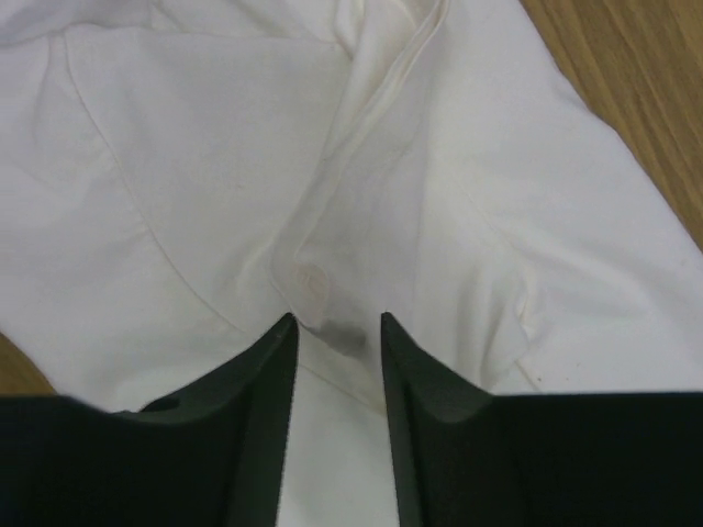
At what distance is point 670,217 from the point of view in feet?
0.618

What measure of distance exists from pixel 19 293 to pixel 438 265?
7.03 inches

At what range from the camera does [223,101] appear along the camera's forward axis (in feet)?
0.591

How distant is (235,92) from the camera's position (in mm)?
180

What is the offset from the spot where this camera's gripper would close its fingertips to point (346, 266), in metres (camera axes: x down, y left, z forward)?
(-0.019, -0.003, 0.030)

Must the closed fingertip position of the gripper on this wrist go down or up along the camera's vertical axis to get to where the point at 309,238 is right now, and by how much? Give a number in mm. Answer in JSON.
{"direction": "up", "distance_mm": 31}

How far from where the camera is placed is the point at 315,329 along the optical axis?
18.0cm

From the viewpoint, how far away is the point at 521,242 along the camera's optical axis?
192 millimetres

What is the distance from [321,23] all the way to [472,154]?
0.274 feet

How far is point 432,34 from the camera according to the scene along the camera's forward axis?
0.174m

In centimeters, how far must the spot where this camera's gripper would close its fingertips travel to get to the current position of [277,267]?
4.3

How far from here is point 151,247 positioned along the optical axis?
18.7cm

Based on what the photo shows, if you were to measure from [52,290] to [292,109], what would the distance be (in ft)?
0.417

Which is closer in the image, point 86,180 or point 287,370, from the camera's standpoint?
point 287,370

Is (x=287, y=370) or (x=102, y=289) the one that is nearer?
(x=287, y=370)

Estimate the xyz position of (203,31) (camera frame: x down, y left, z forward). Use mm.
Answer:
(-97, 62, 176)

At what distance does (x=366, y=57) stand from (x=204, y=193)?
0.289 feet

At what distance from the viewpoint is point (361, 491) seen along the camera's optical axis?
207 millimetres

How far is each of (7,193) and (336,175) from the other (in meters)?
0.143

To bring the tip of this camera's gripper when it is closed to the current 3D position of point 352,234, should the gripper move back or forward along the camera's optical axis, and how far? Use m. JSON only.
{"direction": "forward", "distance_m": 0.029}

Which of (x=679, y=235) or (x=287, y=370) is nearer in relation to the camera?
(x=287, y=370)

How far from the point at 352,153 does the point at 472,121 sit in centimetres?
5.6

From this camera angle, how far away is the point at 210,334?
18.7cm

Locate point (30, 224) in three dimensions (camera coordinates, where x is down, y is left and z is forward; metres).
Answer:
(-0.018, 0.141, 0.185)

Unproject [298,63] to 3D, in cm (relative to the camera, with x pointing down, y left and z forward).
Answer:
(-8.4, 2.3, 17.8)
